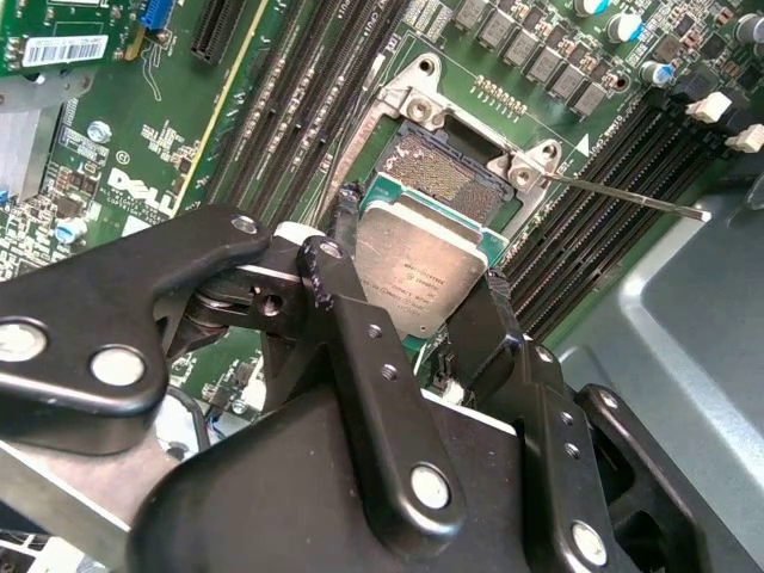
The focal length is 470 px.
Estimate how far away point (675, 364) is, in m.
0.164
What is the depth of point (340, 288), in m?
0.100
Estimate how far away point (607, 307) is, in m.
0.205
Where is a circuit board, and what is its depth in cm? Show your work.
Pixel: (162, 98)
Edges: (54, 144), (734, 21)
Size in pixels = sqrt((734 - 54)^2 + (144 - 21)^2) = 691 px
Physical size: about 24.7 cm
Distance = focal length * physical size / size in pixels = 470 * 24.7 / 691 = 16.8 cm
